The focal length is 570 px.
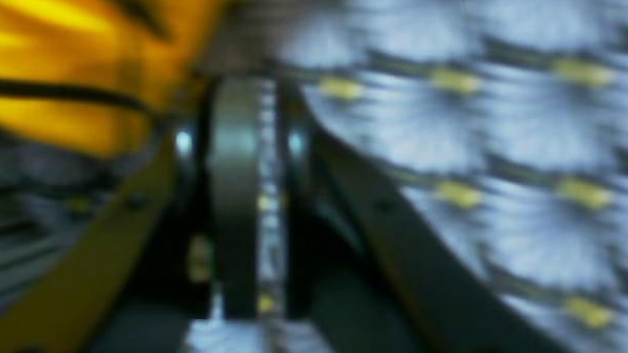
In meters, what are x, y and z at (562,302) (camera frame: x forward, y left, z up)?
(0.139, -0.058, -0.029)

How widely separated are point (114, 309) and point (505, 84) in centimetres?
10.6

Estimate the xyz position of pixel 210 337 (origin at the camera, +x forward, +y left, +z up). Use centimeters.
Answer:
(15.6, 2.9, -4.4)

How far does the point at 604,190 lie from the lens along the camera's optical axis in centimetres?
13.5

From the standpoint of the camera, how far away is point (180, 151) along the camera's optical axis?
94 millimetres

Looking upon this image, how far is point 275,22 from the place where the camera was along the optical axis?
14.6cm

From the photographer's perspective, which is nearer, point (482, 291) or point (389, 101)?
point (482, 291)

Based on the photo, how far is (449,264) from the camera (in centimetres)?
7.4

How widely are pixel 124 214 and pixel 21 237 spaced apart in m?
0.261

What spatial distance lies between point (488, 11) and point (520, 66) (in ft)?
0.049

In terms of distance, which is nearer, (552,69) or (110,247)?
(110,247)

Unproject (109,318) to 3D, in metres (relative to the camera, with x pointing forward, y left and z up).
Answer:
(0.062, 0.023, -0.016)

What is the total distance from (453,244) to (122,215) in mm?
88

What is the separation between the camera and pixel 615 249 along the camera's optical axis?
0.136 metres

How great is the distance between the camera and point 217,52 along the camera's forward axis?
150 mm

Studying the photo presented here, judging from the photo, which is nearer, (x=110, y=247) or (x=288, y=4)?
(x=110, y=247)

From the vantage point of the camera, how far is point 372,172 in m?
0.092

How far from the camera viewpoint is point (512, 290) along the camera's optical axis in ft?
0.462

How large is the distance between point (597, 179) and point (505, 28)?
4.0 cm

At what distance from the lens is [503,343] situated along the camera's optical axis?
0.062 meters
